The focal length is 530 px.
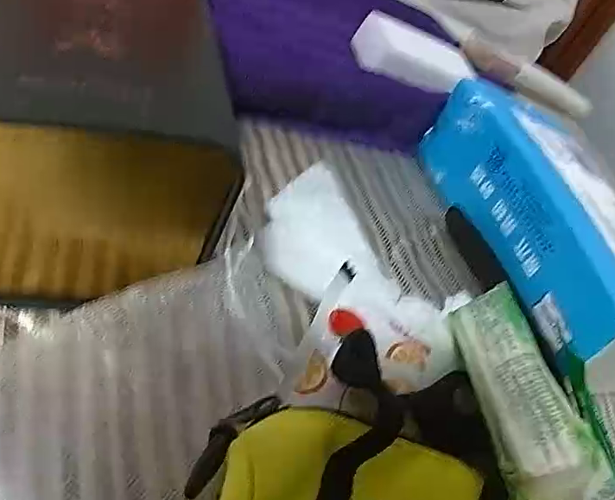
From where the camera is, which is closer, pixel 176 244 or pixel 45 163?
pixel 45 163

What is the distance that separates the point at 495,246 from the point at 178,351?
156mm

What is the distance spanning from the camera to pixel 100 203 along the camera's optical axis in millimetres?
116

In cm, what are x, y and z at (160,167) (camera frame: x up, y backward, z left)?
(1.9, -11.3, 3.1)

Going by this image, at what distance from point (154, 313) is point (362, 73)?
0.167 metres

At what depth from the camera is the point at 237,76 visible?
22.6 cm

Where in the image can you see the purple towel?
[306, 43]

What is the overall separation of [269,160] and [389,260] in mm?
67

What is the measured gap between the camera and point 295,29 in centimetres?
35.3

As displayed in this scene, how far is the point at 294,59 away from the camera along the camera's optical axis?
0.233m

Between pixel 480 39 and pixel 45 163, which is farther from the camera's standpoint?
pixel 480 39

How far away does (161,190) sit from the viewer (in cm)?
11.8

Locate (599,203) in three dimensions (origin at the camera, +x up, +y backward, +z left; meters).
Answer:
(0.029, -0.225, -0.136)

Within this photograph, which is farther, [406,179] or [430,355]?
[406,179]

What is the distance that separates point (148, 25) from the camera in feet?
0.466

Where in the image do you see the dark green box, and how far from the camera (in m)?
(72,129), 0.100 m

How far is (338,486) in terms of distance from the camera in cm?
10.8

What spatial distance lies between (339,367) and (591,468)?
73mm

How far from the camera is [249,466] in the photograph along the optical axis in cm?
9.4
